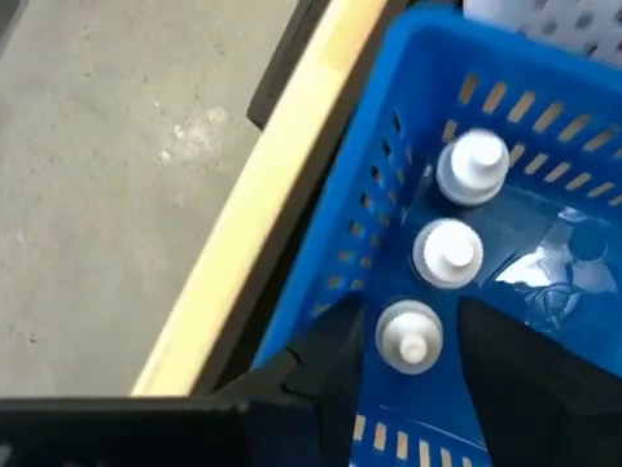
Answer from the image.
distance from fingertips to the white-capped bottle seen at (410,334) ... 1.3 cm
